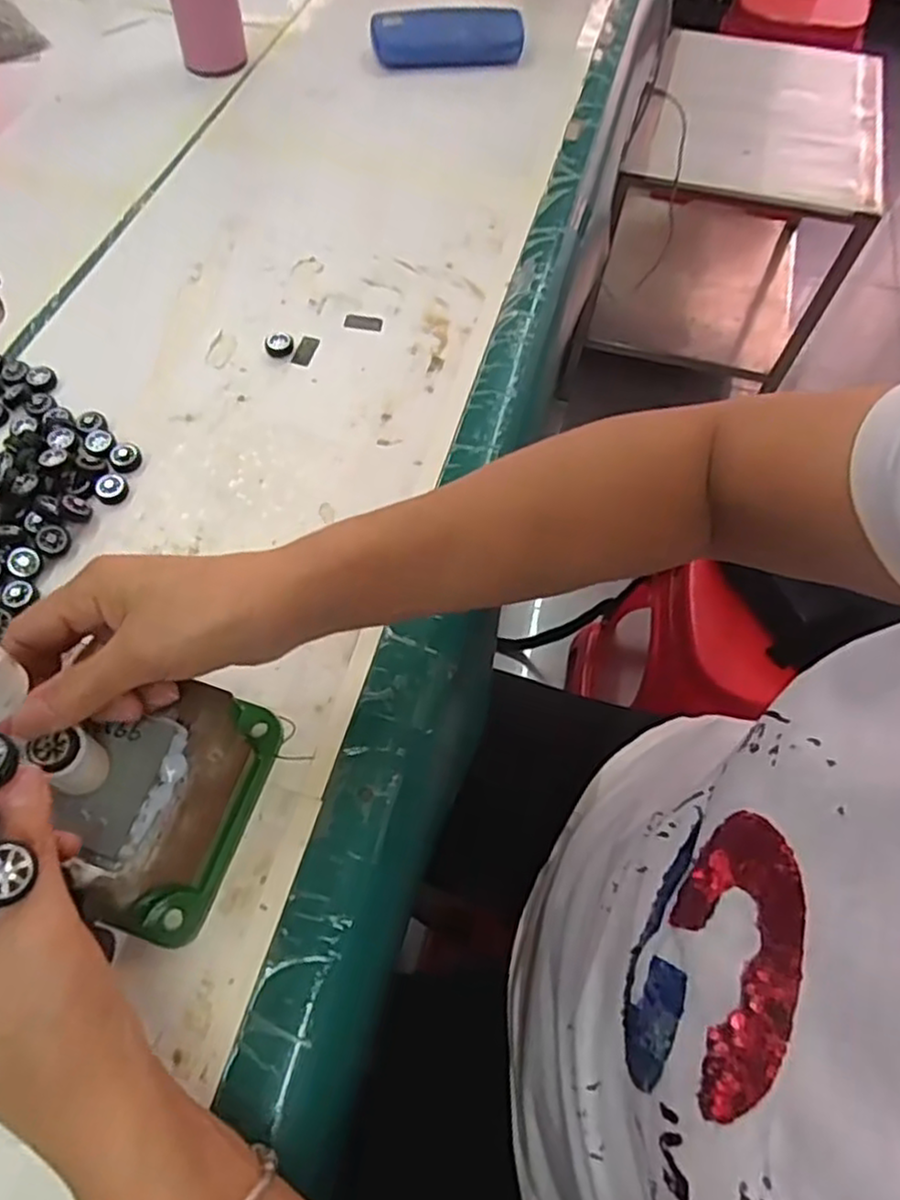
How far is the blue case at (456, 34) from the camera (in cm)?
72.9
